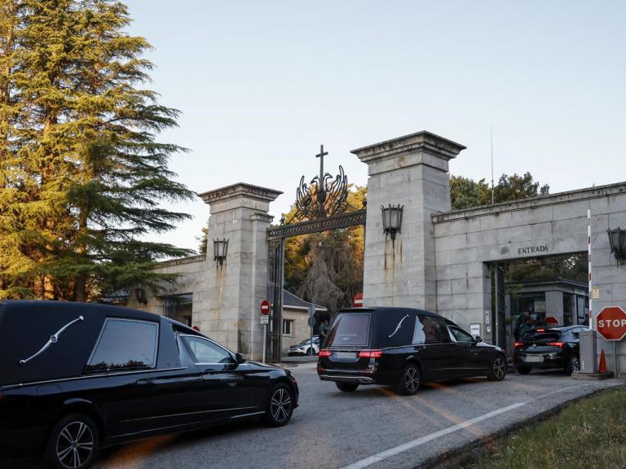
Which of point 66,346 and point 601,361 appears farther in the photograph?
point 601,361

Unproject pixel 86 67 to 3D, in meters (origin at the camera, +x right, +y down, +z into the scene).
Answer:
(-9.48, -7.03, 27.37)

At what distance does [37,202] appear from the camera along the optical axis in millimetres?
24178

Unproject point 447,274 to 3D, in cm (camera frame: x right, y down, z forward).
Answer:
(348, 105, 1749)

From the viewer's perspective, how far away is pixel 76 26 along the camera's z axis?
1041 inches

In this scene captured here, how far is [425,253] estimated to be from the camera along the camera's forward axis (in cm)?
1752

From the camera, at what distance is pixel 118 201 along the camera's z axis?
2498 centimetres

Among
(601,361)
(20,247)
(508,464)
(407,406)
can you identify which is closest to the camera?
(508,464)

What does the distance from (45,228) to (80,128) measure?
427cm

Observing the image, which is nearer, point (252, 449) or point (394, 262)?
point (252, 449)

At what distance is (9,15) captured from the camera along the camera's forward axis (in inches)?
1065

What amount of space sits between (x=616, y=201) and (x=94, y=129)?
19947 millimetres

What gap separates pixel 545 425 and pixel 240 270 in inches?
653

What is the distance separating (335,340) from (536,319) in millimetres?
22131

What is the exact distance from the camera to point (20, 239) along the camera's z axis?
23.8m

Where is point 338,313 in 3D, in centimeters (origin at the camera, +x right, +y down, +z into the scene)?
(48, 149, 1259)

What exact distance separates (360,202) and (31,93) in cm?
2928

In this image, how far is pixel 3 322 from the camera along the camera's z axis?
609 cm

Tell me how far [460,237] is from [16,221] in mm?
16677

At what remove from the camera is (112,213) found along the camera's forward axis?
26.0 m

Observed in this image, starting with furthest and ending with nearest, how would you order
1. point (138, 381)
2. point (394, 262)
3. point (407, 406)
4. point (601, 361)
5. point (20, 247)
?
1. point (20, 247)
2. point (394, 262)
3. point (601, 361)
4. point (407, 406)
5. point (138, 381)

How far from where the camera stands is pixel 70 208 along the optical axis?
25.6 m

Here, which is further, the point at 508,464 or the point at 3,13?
the point at 3,13
